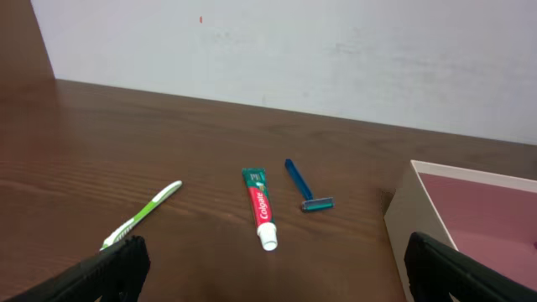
Which has fewer pixel columns between it and the image's left edge: the toothbrush at pixel (x=122, y=231) or the toothpaste tube at pixel (x=252, y=173)?
a: the toothpaste tube b: the toothbrush
b
Which direction in the picture, right or left, would the toothbrush at pixel (x=122, y=231) travel if it were pushed directly toward the gripper?
a: left b: right
b
